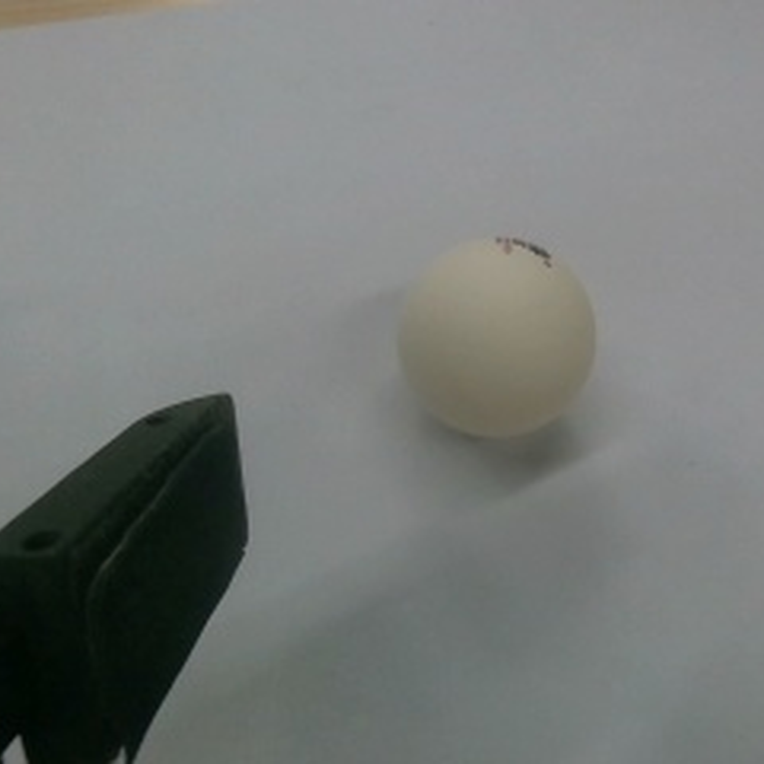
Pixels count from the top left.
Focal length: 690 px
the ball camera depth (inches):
4.8
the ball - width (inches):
1.5
